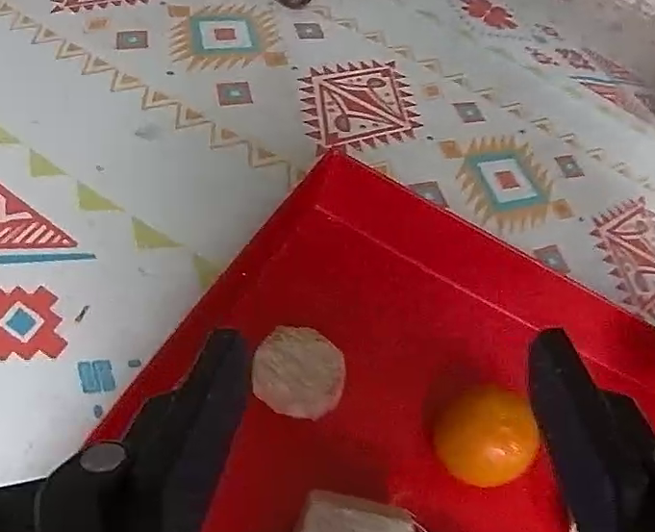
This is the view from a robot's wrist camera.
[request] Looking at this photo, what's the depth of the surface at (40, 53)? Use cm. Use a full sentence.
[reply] The camera is separated from the surface at (40, 53) by 27.5 centimeters.
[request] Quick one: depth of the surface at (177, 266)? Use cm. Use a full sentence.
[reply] The estimated depth of the surface at (177, 266) from the camera is 22.6 centimeters.
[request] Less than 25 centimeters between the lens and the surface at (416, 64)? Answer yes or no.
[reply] no
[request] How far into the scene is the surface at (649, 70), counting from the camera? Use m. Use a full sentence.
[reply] In this image, the depth of the surface at (649, 70) is roughly 0.484 meters.
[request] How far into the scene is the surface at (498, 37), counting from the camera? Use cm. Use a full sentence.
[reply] In this image, the depth of the surface at (498, 37) is roughly 42.3 centimeters.
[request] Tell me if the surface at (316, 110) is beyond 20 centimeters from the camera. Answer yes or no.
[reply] yes
